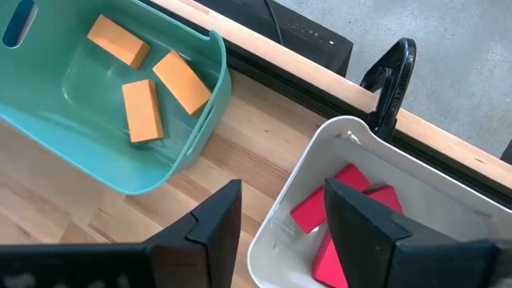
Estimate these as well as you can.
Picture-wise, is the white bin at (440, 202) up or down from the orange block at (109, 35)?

down

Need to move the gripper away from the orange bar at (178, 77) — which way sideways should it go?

right

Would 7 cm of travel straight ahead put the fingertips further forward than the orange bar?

no

